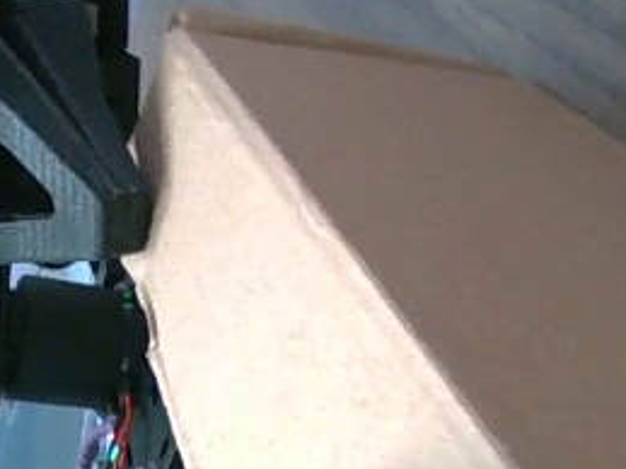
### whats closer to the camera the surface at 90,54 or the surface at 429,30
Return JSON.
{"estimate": "surface at 90,54"}

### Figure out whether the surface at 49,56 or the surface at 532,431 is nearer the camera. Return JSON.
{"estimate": "surface at 532,431"}

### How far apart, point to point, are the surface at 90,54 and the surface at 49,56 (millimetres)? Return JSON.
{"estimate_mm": 11}

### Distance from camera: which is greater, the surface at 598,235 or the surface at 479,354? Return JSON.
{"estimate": "surface at 598,235"}

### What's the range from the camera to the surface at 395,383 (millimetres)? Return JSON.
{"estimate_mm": 96}

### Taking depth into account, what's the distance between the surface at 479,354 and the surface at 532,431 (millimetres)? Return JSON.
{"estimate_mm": 13}

